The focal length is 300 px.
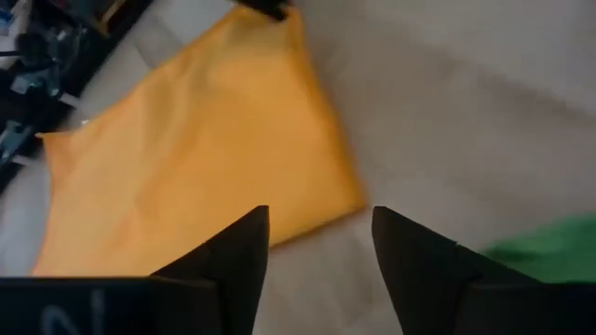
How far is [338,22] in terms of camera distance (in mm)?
188

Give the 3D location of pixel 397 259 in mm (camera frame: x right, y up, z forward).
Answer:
(28, -26, 88)

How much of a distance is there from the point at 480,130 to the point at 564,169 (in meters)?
0.030

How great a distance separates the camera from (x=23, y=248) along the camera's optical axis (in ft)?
1.033

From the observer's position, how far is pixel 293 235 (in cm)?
14.7

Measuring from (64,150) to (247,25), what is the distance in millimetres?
246

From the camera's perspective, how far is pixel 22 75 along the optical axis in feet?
1.223

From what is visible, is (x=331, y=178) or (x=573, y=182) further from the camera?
(x=331, y=178)

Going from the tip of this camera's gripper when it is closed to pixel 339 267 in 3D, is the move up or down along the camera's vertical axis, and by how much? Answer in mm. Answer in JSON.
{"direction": "down", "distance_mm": 23}

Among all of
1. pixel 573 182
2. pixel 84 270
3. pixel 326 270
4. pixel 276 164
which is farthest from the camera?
pixel 84 270

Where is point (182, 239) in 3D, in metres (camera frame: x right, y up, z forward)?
(-0.074, -0.043, 0.188)

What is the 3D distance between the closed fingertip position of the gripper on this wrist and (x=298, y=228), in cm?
4.0

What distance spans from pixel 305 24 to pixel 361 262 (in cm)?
16.1

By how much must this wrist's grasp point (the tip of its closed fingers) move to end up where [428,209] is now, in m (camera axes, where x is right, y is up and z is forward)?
(0.041, 0.003, 0.010)

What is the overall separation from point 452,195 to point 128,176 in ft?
0.784

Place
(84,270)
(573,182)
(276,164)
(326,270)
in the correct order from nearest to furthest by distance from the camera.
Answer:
(573,182)
(326,270)
(276,164)
(84,270)

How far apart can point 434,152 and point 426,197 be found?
2.0 cm

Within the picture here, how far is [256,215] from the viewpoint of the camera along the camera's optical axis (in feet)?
0.310

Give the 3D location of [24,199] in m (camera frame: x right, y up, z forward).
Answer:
(-0.338, -0.036, 0.366)

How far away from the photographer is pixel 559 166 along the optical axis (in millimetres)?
103

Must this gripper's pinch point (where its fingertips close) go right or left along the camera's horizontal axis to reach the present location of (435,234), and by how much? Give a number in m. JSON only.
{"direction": "right", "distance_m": 0.026}

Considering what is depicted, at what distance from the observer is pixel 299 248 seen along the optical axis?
0.469ft

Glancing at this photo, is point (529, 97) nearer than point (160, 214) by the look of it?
Yes

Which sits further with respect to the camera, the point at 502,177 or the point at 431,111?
the point at 431,111

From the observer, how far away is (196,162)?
0.680 ft

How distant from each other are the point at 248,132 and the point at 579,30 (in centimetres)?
16.2

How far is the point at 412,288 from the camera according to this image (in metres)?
0.080
